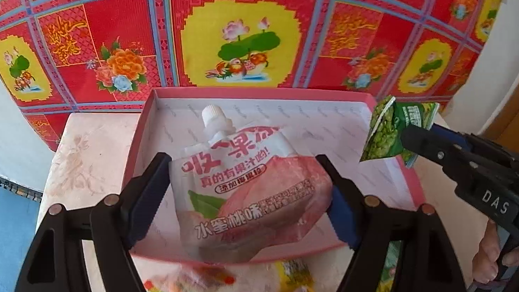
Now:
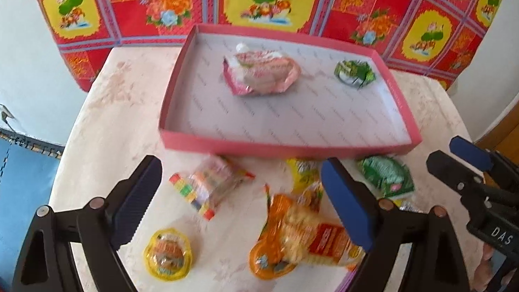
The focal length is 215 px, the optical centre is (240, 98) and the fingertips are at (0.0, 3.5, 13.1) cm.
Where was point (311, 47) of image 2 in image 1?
[296, 101]
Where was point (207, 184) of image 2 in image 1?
out of view
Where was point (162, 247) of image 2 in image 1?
out of view
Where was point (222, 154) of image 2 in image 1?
[195, 267]
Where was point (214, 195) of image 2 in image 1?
out of view
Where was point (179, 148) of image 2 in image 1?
[149, 257]
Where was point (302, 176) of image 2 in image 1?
[289, 279]
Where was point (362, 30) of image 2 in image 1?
[354, 74]
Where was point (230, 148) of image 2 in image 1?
[203, 265]
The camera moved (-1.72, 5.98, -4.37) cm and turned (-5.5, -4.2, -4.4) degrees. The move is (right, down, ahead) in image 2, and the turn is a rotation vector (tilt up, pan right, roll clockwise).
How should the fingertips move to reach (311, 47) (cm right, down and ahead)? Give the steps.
Same point in image 1: (296, 101)
Lens distortion: too large to triangulate
Depth by eye ≈ 29.3 cm
Right of the camera ≈ 10.3 cm
Down from the camera ≈ -7.4 cm
From the fingertips = (right, down, depth) − fingertips = (10.3, -7.4, 29.3) − (0.0, 3.5, 13.1) = (10.3, -10.9, 16.2) cm
If I closed now, would that point be between the fingertips? no
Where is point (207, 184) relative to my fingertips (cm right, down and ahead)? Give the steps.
Same point in image 1: out of view, so can't triangulate
Depth by eye ≈ 15.8 cm
Right of the camera ≈ -2.5 cm
Down from the camera ≈ 6.7 cm
From the fingertips = (right, down, depth) − fingertips = (-2.5, 6.7, 15.8) − (0.0, 3.5, 13.1) = (-2.5, 3.2, 2.7) cm
If I closed now, would that point be between the fingertips? no
